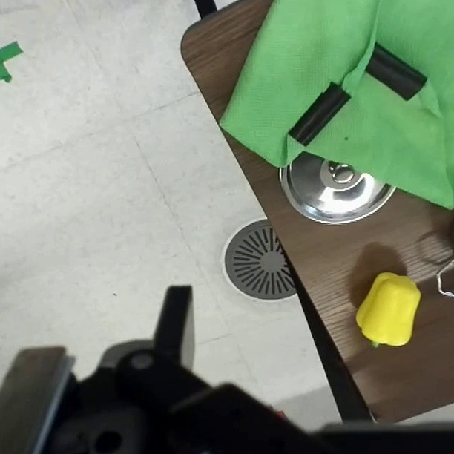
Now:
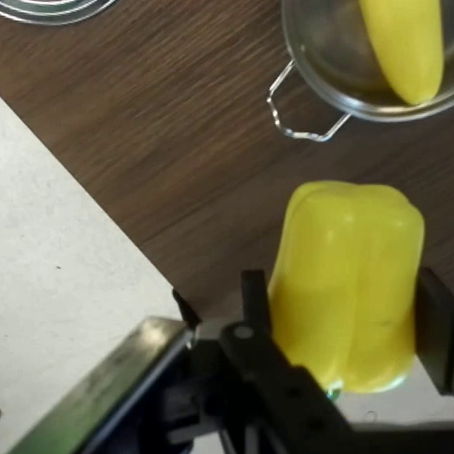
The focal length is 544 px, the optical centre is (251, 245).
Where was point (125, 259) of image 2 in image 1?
hidden
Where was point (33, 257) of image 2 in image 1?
[94, 283]
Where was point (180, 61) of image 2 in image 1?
[385, 244]
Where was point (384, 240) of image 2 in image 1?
out of view
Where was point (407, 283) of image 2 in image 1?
moved
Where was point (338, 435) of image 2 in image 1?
on the gripper
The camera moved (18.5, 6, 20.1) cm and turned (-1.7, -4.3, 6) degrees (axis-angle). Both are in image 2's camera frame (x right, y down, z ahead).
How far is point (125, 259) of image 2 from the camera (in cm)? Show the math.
In image 1: hidden, so can't triangulate
Estimated depth ≈ 112.6 cm
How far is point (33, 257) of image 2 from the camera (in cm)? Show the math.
In image 1: (94, 283)
Lens distortion: small
With the camera's turn undone = (94, 283) rotated by (1.7, 4.3, -6) degrees = (141, 280)
Shift in x = 141 - 33 = 108 px
Pixels from centre = 141 - 251 = -110 px
Depth = (focal length * move right - pixels from centre * move ahead) / shift = (544 * 18.5 - (-110) * 20.1) / 108 = (10064 - (-2211)) / 108 = 12275 / 108 = 113.7 cm
